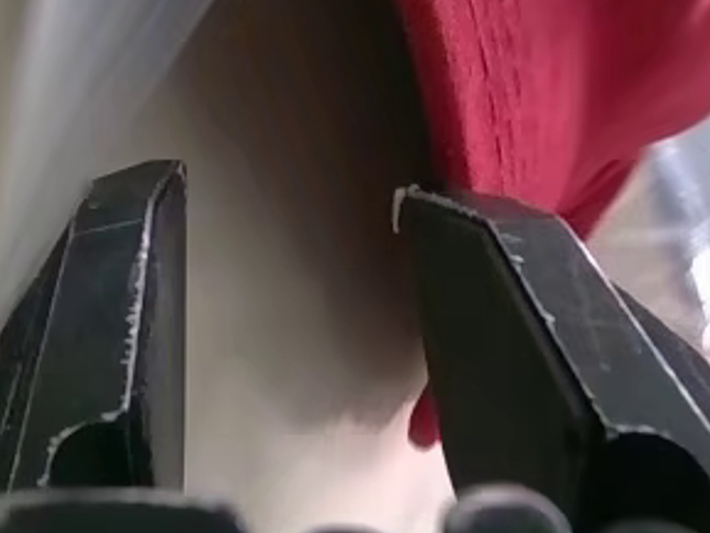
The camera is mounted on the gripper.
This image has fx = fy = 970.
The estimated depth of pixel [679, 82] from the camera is 7.2 inches.
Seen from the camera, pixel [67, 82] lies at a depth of 4.7 inches.
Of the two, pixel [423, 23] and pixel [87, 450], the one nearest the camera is pixel [87, 450].
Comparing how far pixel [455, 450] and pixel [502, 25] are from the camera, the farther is pixel [502, 25].
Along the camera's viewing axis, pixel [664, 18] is 6.9 inches out.
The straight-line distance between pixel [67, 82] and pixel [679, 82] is 4.5 inches.
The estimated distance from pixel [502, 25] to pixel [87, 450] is 3.9 inches.
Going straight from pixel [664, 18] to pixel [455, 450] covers 4.5 inches.
